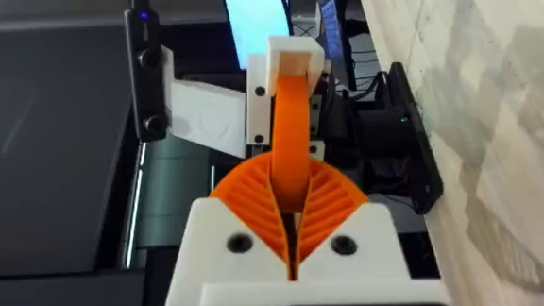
For the spot at (x=39, y=227) versus the spot at (x=280, y=152), the deeper object is the spot at (x=39, y=227).
In the real scene, the spot at (x=39, y=227) and the spot at (x=207, y=14) are separated by 9 ft, point to point.
The spot at (x=34, y=52) lies at a distance from the spot at (x=103, y=227) of about 7 ft.
